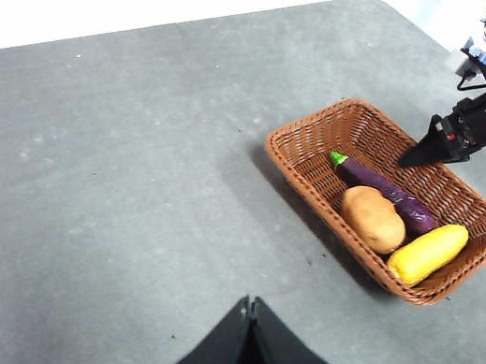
Prompt: Please determine how far apart the basket at (314, 144) and the potato at (374, 220) are. Roughly is fine. Use a full sentence.
Response: The actual distance between the basket at (314, 144) and the potato at (374, 220) is close to 0.16 m.

Prompt: Sanity check: how long is the potato at (374, 220) really? Roughly is fine. Use a full sentence.
Response: Measured along its longest side, the potato at (374, 220) is about 0.10 m.

Prompt: the yellow corn cob at (428, 254) how wide
Roughly is fine. Use a full sentence.
Response: The yellow corn cob at (428, 254) measures 0.04 m across.

Prompt: What is the distance between the camera and the potato at (374, 220)? Roughly is fine. Use a full sentence.
Response: The z-distance from the camera to the potato at (374, 220) is 0.51 m.

Prompt: Given the basket at (314, 144) and the yellow corn cob at (428, 254), return the one closer to the camera. Use a full sentence.
Response: Between the basket at (314, 144) and the yellow corn cob at (428, 254), the lens is nearest to the yellow corn cob.

